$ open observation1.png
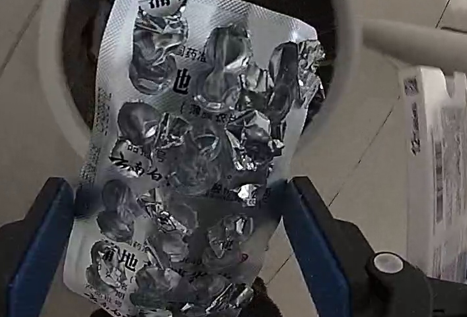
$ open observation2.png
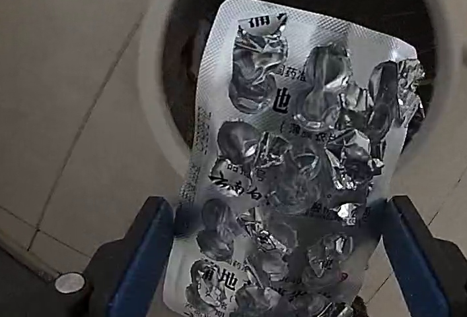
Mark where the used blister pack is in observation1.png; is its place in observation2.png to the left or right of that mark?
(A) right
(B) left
(A)
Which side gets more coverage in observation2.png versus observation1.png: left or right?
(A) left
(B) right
(A)
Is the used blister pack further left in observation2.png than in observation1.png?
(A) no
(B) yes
(A)
